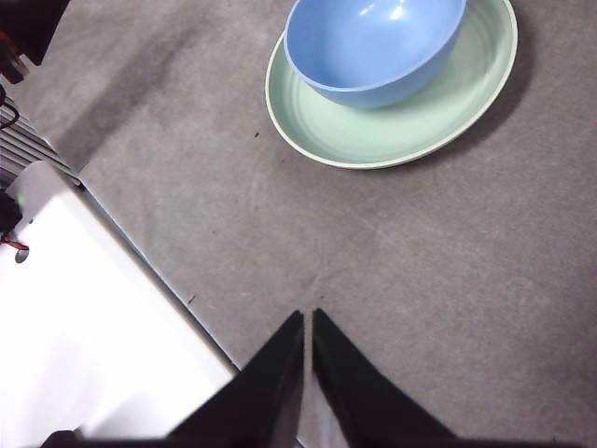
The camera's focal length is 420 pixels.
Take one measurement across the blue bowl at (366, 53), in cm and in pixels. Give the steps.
Actual size ≈ 12.0 cm
Edges: (286, 54), (449, 54)
Size in the image = 449 - 286 = 163 px
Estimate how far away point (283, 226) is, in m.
0.34
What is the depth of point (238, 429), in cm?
6.8
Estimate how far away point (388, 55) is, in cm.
36.0
